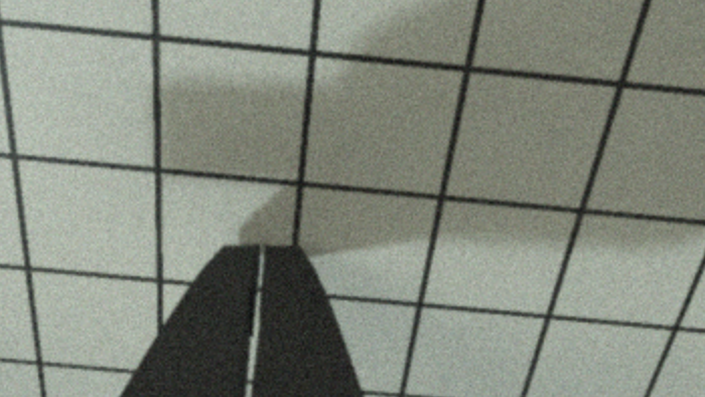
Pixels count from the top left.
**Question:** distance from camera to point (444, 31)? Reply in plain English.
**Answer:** The z-distance from the camera to point (444, 31) is 0.15 meters.

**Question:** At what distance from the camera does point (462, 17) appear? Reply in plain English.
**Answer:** The photo places point (462, 17) at a depth of 0.15 meters.

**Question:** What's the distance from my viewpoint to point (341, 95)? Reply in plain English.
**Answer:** From where the picture was taken, point (341, 95) is about 0.16 meters away.

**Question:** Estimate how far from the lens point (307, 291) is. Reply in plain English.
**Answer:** Measured from the camera, point (307, 291) is 0.16 meters away.

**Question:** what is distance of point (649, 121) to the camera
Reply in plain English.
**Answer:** Looking through the camera, point (649, 121) is about 0.16 meters away.

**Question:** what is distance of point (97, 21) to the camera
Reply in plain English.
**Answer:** The distance from the camera to point (97, 21) is 0.15 meters.

